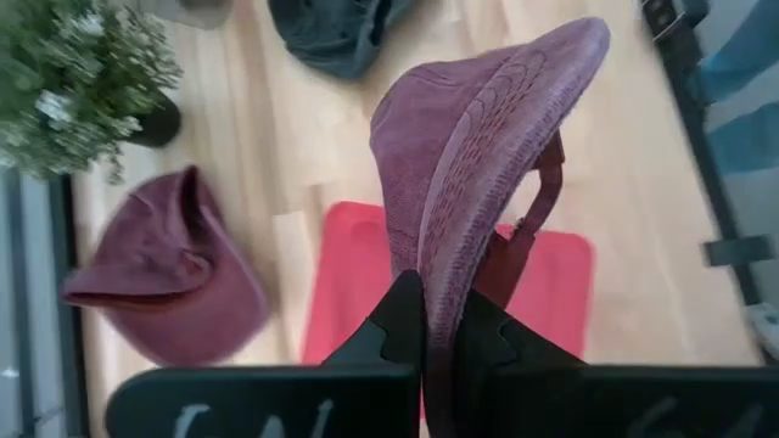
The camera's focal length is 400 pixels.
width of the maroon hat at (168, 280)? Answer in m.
0.220 m

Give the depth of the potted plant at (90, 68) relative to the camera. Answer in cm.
32.8 cm

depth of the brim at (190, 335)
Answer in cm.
43.7 cm

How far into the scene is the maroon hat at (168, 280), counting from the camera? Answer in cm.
45.1 cm

